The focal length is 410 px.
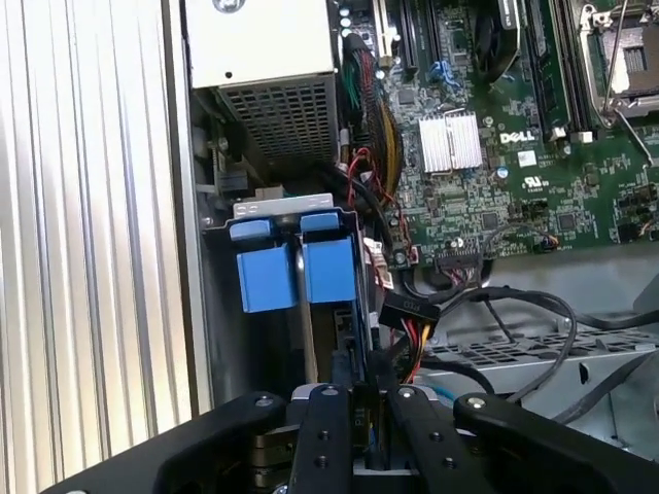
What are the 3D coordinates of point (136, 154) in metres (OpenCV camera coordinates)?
(-0.170, -0.085, 0.354)

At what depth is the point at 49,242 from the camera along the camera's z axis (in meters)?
0.348

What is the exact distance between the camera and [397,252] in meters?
0.312

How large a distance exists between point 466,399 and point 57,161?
390 mm

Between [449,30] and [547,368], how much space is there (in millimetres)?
264

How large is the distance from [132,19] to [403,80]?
254mm

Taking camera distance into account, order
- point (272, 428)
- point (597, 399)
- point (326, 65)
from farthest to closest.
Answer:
point (597, 399)
point (326, 65)
point (272, 428)

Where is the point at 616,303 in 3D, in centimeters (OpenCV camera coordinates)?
(22.4, 4.0, 31.6)

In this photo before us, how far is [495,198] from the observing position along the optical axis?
0.313 metres

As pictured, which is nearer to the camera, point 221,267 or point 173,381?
point 221,267

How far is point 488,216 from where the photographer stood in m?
0.311

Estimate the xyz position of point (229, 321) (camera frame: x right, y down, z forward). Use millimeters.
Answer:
(-51, 35, 204)

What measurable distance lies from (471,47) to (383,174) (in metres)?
0.153

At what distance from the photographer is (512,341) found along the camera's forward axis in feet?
0.967

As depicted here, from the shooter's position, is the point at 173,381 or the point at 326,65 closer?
the point at 326,65

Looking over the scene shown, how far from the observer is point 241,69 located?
17.5 cm

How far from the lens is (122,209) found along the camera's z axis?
0.350 m

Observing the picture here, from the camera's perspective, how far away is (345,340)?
17.7 centimetres

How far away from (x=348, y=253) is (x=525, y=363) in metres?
0.130

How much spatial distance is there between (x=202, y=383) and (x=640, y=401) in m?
0.209

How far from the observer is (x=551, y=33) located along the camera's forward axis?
0.978 feet

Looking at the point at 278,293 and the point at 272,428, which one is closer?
the point at 272,428

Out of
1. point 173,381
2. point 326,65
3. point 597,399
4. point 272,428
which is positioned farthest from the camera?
point 173,381
